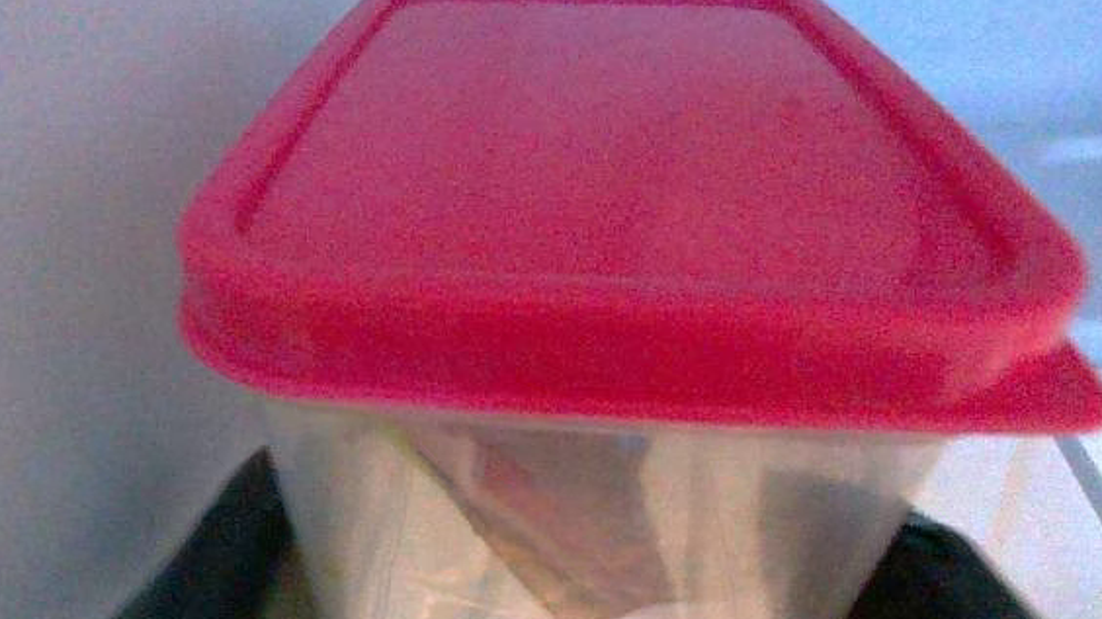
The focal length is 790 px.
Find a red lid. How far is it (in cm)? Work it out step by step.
Position in the image: (577, 198)
Edge pixels: (203, 185), (1045, 211)
Apparent size = √((1045 - 203)² + (211 - 185)²) = 842 px
True size ≈ 6.7 cm
Distance = focal length · true size / apparent size = 790 · 6.7 / 842 = 6.3 cm
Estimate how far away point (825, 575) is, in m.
0.068
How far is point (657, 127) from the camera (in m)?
0.075
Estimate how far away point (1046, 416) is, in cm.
5.3
